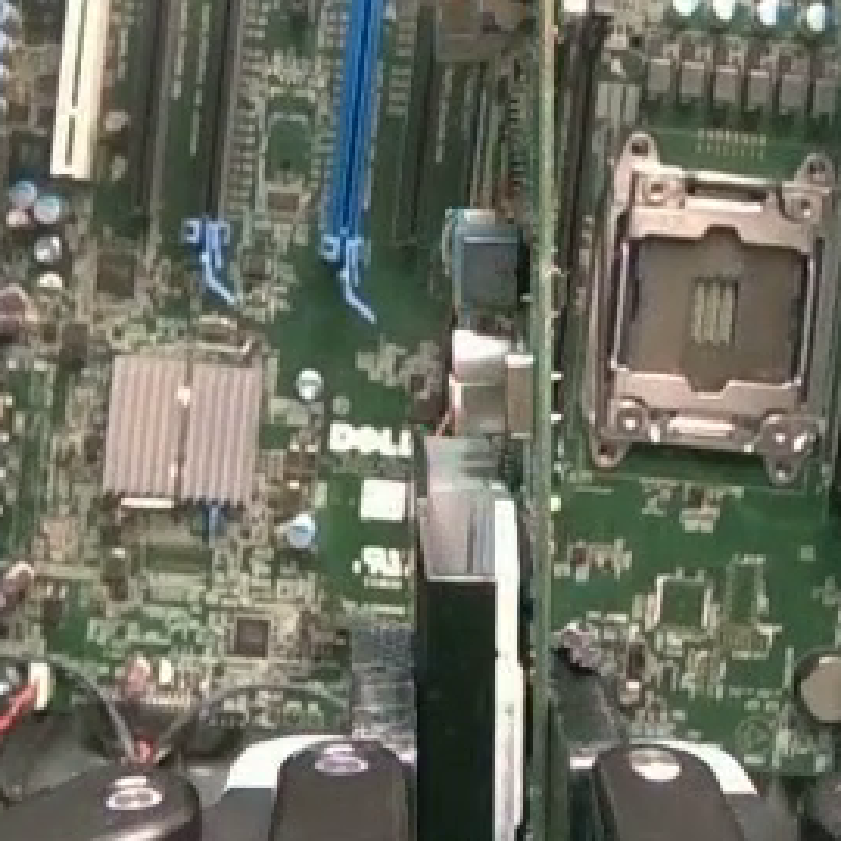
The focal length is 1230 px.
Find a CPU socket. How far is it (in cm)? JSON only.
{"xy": [714, 266], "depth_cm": 37.7}
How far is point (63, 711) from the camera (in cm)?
37.3
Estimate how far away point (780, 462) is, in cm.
38.1
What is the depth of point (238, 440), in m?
0.37
